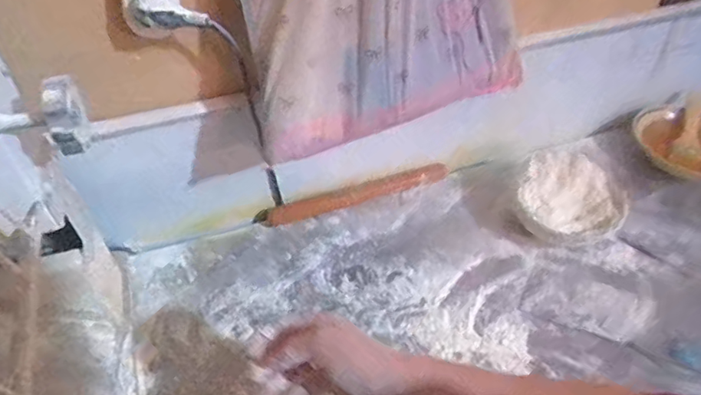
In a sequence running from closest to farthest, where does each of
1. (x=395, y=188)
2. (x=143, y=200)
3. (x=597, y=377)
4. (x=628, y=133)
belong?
(x=597, y=377) → (x=143, y=200) → (x=395, y=188) → (x=628, y=133)

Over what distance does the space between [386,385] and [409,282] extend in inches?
12.28

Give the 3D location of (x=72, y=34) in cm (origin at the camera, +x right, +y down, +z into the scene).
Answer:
(-28.5, -16.7, 54.7)

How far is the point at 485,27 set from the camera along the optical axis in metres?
0.570

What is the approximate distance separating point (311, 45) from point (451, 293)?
1.240 ft

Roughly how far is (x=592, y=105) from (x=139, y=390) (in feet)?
3.528

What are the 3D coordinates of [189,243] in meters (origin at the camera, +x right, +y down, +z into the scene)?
(-0.226, 0.064, 0.747)

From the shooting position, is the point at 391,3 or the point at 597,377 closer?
the point at 391,3

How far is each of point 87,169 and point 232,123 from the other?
18.1 centimetres

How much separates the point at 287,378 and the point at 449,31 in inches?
15.08

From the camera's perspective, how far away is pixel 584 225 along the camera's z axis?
0.715m

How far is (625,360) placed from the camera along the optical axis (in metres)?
0.644

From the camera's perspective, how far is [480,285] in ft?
2.376

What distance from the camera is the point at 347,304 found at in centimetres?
70.4

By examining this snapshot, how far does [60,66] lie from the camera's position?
1.839 ft

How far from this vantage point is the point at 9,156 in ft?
1.401

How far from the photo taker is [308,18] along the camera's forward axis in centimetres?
50.8

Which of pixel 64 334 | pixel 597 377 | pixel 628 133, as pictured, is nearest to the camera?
pixel 64 334

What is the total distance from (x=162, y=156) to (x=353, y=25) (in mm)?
308

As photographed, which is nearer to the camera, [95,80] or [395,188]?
[95,80]

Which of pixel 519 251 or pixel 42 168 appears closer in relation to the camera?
pixel 42 168

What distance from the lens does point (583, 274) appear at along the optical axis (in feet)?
2.350

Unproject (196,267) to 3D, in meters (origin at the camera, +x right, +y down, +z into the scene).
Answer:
(-0.209, 0.095, 0.728)
